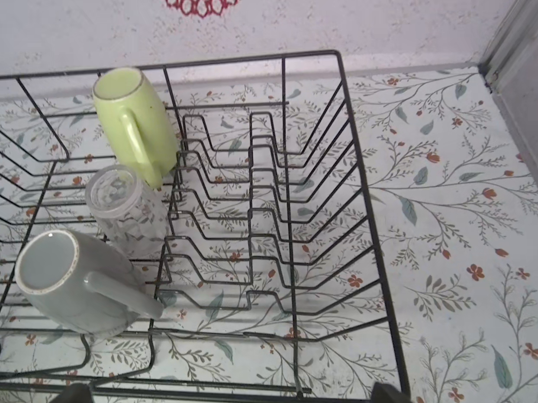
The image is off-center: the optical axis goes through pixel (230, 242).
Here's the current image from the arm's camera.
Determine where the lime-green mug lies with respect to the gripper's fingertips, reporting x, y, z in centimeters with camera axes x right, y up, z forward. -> (-11.0, 18.0, 21.6)
